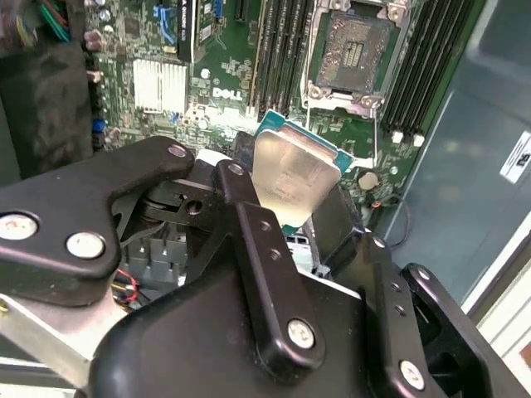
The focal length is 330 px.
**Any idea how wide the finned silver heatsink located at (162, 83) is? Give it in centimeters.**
4.5 centimetres

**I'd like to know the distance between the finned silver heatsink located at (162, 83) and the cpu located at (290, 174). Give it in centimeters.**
19.0 centimetres

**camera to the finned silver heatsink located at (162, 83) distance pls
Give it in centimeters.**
28.2 centimetres

